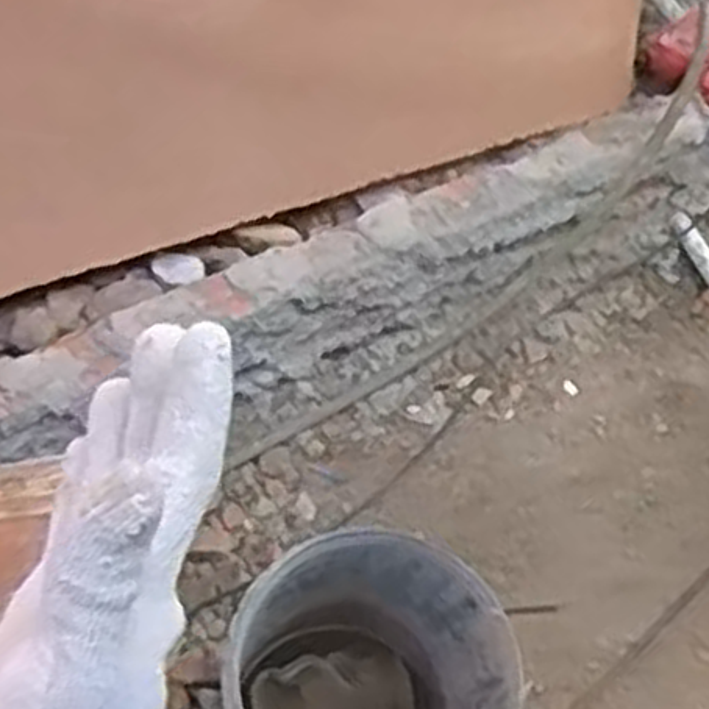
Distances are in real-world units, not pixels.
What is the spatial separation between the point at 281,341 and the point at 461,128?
0.426 meters

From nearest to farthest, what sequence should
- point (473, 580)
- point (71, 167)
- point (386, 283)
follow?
point (473, 580) → point (71, 167) → point (386, 283)

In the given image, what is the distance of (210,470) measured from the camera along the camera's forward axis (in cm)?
41.5

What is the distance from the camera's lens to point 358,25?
1583mm

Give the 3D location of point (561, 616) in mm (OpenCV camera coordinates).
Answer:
(299, 378, 1734)

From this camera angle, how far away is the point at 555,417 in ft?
6.063

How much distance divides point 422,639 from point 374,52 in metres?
0.782

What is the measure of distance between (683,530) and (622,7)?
791 mm

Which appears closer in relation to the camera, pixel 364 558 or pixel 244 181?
pixel 364 558

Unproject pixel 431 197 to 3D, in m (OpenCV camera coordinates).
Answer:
(0.118, -0.240, 1.811)

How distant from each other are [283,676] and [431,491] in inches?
14.27

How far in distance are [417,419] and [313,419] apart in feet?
0.527

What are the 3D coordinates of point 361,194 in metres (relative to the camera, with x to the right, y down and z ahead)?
(0.010, -0.244, 1.803)

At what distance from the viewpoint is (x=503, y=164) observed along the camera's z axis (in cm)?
185.6

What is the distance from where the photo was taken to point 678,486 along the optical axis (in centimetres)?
185.1

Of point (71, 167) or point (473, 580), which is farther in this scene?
point (71, 167)

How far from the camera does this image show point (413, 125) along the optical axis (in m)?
1.745

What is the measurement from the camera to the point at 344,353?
6.036 ft

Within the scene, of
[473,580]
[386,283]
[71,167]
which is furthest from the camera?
[386,283]

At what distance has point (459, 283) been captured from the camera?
1866 millimetres

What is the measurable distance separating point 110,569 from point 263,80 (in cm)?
131.5

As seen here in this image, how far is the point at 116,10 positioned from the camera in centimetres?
144.2

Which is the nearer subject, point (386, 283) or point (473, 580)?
point (473, 580)
